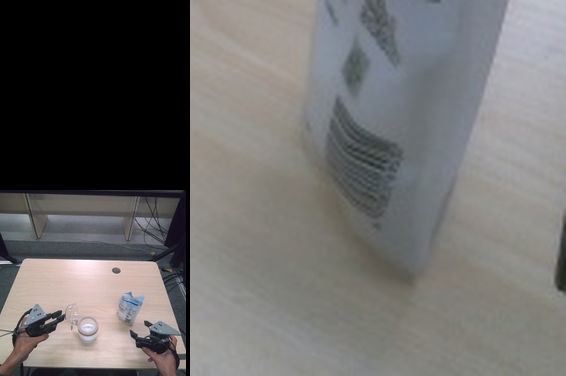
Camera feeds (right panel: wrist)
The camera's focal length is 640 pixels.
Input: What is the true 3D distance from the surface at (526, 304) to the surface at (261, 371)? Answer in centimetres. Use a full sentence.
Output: In the real scene, the surface at (526, 304) and the surface at (261, 371) are separated by 7.8 cm, point to point.
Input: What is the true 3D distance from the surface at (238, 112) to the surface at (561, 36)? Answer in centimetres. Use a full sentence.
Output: In the real scene, the surface at (238, 112) and the surface at (561, 36) are separated by 14.1 cm, point to point.
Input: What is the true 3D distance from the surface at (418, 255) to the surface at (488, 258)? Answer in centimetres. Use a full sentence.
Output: In the real scene, the surface at (418, 255) and the surface at (488, 258) are separated by 2.7 cm, point to point.
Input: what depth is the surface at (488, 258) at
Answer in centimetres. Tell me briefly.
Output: The surface at (488, 258) sits 20.2 cm from the camera.
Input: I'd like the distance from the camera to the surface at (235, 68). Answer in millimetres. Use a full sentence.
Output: The surface at (235, 68) lies at roughly 245 mm from the camera.
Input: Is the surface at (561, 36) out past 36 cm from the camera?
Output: No.
